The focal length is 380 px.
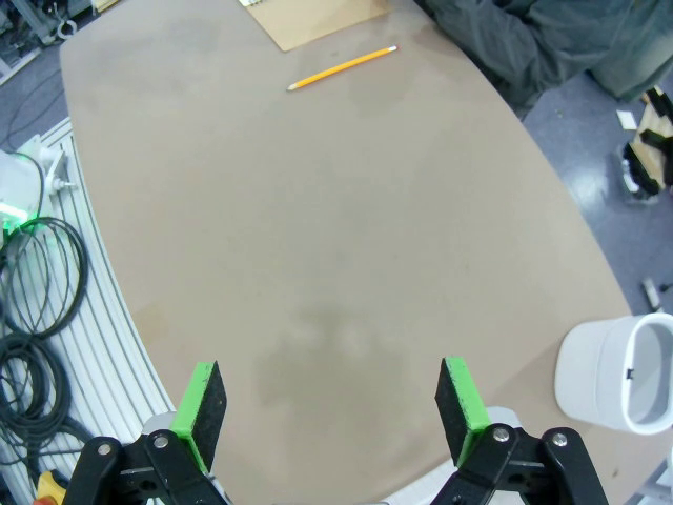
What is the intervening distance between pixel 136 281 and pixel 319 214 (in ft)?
0.80

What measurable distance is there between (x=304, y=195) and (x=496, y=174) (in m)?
0.26

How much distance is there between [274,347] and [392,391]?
0.14m

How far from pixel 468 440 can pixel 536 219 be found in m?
0.45

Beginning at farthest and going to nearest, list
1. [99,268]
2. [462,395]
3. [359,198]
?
[99,268], [359,198], [462,395]

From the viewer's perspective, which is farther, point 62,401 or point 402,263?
point 62,401

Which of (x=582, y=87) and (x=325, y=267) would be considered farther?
(x=582, y=87)

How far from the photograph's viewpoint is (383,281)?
441 mm

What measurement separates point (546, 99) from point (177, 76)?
1.70 m

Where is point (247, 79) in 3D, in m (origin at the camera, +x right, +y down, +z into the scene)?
(-0.127, -0.259, 0.491)

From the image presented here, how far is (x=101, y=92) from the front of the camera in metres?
0.49

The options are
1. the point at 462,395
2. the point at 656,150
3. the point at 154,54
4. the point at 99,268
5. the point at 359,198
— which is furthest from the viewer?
the point at 656,150

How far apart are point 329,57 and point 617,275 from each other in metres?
1.58

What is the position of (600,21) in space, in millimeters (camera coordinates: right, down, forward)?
(353, -322, 347)

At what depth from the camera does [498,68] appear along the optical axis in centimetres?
48.2

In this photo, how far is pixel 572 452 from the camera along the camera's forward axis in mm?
76

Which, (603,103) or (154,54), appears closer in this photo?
(154,54)

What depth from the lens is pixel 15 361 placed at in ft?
1.70

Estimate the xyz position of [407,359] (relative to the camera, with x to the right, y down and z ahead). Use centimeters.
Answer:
(8.1, 11.2, 42.5)

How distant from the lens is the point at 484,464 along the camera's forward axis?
7.9 centimetres

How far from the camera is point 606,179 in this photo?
4.821 ft

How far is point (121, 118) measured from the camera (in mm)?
476

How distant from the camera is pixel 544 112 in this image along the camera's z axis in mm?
1519
